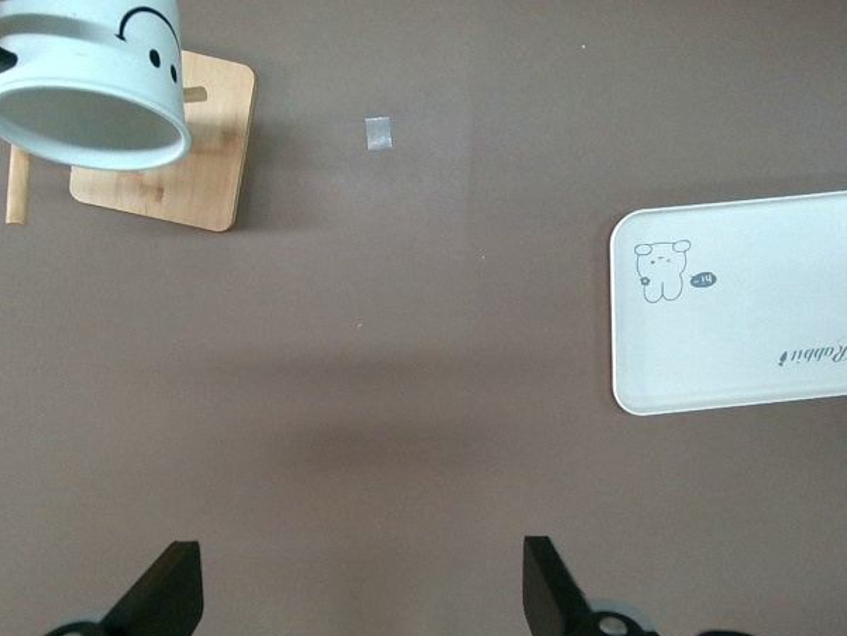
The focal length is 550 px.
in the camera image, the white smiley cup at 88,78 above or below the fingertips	Above
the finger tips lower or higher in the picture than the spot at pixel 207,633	Higher
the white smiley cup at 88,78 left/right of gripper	Left
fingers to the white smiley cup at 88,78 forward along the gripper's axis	4.1 in
